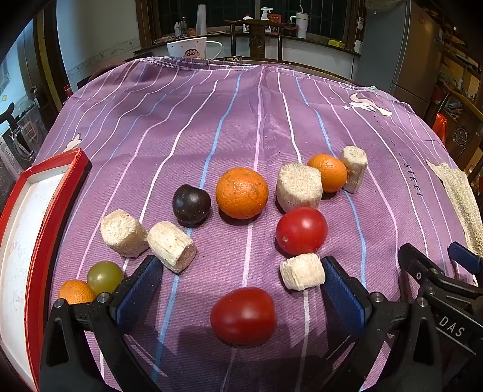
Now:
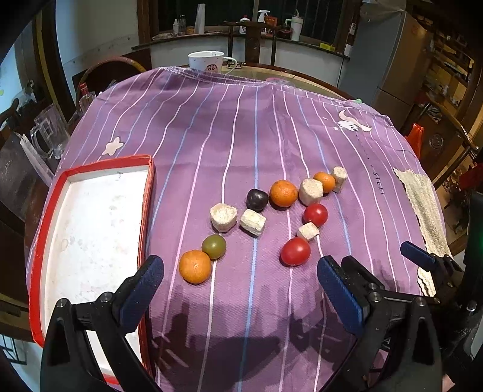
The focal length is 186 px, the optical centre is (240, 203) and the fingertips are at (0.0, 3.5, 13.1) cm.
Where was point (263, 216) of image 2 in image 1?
[189, 235]
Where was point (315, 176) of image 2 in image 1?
[309, 161]
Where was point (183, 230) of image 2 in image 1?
[88, 247]
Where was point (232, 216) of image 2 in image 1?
[126, 232]
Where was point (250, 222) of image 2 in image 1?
[157, 245]
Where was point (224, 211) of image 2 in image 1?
[116, 223]
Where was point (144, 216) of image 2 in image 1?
[44, 225]
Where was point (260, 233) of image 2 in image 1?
[179, 268]
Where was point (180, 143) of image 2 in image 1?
[127, 132]
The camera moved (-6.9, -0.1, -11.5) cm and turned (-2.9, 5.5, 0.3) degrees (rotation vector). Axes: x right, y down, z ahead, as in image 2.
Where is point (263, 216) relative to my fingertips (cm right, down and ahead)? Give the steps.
In image 1: (189, 235)
Lens distortion: small
Corrected for the turn = (189, 235) rotated by (2.9, -5.5, -0.3) degrees = (170, 227)
Parallax in x = 170 − 263 = -93 px
Pixels from centre = 170 − 240 = -70 px
Depth = (focal length × move right − pixels from centre × move ahead) ÷ parallax = (186 × (-6.9) − (-70) × (-11.5)) ÷ (-93) = (-1283.4 − 805) ÷ (-93) = -2088.4 ÷ (-93) = 22.5 cm
Right of the camera = (x − centre x) × depth ÷ focal length = (263 − 240) × 22.5 ÷ 186 = 2.8 cm
Down from the camera = (y − centre y) × depth ÷ focal length = (216 − 203) × 22.5 ÷ 186 = 1.6 cm
Offset = (right, down, depth) − fingertips = (2.8, 1.6, 22.5) − (0.0, 3.5, 13.1) = (2.8, -1.9, 9.4) cm
If I closed now, would that point be between the fingertips? no
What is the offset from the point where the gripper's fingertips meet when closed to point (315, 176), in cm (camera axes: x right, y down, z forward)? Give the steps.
In image 1: (309, 161)
Lens distortion: too large to triangulate
Depth by eye ≈ 25.7 cm
Right of the camera ≈ 11.1 cm
Down from the camera ≈ -4.0 cm
Offset = (right, down, depth) − fingertips = (11.1, -4.0, 25.7) − (0.0, 3.5, 13.1) = (11.1, -7.5, 12.6) cm
If I closed now, would that point be between the fingertips? no
